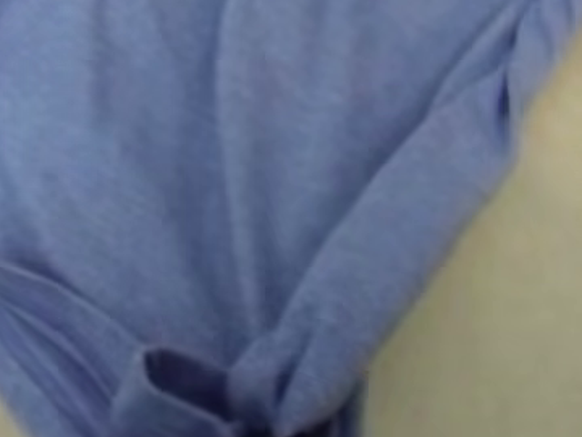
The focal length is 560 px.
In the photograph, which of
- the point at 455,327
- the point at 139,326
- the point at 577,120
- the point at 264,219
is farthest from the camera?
the point at 577,120

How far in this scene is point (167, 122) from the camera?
24.7 centimetres

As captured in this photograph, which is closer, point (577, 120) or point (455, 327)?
point (455, 327)

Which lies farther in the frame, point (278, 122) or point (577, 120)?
point (577, 120)

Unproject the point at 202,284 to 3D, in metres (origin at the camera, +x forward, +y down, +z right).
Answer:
(0.226, 0.027, -0.036)

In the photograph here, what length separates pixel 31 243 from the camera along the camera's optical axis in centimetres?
21.9

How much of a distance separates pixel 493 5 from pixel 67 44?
244mm

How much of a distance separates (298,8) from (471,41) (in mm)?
100

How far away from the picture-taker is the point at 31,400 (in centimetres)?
20.3

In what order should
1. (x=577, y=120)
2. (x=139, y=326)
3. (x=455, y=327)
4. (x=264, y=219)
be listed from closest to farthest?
(x=139, y=326), (x=264, y=219), (x=455, y=327), (x=577, y=120)

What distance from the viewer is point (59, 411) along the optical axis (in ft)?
0.652

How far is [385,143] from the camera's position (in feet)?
0.862

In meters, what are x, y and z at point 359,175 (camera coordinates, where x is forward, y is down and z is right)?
(0.253, -0.020, 0.031)

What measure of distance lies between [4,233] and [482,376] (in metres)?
0.236

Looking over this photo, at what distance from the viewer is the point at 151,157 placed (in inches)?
9.47

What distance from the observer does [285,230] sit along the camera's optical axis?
0.781 feet

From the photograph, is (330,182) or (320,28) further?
(320,28)

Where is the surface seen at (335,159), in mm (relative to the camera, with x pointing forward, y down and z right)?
(254, -27, 20)

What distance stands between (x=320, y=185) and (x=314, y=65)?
0.065m

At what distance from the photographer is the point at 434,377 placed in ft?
0.838

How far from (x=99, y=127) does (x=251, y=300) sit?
104mm

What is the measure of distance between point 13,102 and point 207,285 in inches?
5.10

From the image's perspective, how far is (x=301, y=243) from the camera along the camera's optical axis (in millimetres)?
237
